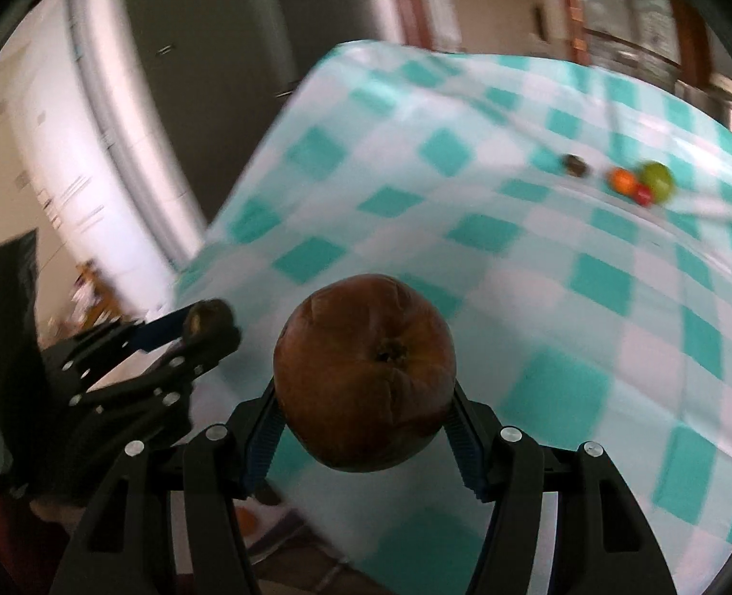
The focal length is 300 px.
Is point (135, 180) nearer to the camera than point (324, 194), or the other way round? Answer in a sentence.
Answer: Comparing how far point (324, 194) and point (135, 180) are from the camera, the nearer is point (324, 194).
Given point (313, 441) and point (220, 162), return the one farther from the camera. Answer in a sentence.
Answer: Comparing point (313, 441) with point (220, 162), the object at greater depth is point (220, 162).
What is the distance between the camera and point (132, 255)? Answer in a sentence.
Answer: Looking through the camera, point (132, 255) is about 121.7 cm away.
